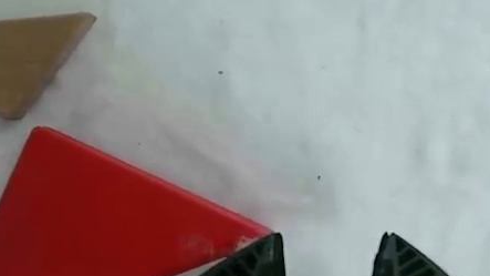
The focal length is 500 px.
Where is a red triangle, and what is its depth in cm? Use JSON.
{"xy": [87, 227], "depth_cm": 14.0}
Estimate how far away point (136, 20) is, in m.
0.14
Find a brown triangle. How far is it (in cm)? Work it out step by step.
Pixel: (3, 60)
Opposite edges: (17, 19), (26, 111)
Size in pixels = √((26 - 17)² + (111 - 19)²) = 92 px
Real size ≈ 2.6 cm
Depth = focal length · real size / size in pixels = 500 · 2.6 / 92 = 14.1 cm
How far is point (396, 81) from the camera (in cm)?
15.0
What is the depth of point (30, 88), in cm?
14.1
